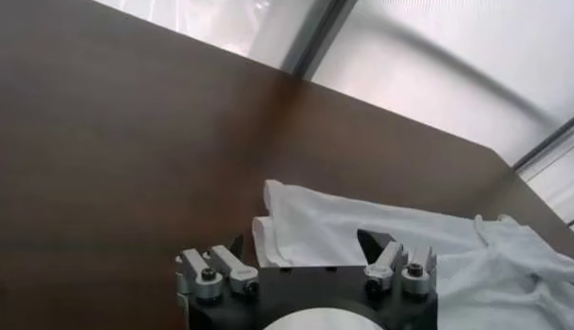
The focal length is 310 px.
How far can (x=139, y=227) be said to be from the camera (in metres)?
0.279

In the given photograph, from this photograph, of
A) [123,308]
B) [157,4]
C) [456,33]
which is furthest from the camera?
[456,33]

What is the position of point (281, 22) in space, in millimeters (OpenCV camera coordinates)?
(-11, -278, 606)

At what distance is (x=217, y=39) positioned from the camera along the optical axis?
604 millimetres

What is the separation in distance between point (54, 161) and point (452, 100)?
2.873 feet

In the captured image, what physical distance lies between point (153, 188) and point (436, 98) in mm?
763

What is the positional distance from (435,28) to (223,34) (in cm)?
46.2

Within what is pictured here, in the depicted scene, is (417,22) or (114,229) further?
(417,22)

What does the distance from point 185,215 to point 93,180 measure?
88 millimetres

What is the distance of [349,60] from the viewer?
692 millimetres

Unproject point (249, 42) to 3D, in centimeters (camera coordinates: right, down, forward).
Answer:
(-7.5, -24.4, 62.0)

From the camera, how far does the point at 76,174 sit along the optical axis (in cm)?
28.1

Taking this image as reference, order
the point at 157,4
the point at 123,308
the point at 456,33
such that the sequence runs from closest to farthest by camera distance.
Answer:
1. the point at 123,308
2. the point at 157,4
3. the point at 456,33

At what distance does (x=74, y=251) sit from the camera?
0.242 meters

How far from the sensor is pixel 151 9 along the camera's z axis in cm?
54.3

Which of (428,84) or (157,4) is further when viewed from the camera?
(428,84)

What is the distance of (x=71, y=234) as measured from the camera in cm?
24.9

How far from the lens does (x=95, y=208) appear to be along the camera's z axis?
27.1cm

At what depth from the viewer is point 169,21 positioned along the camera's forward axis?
0.561 metres

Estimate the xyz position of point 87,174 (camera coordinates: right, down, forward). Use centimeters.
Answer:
(-18.3, 0.8, 28.8)

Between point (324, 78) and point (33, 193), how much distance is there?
0.594 m

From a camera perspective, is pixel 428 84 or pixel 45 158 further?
pixel 428 84
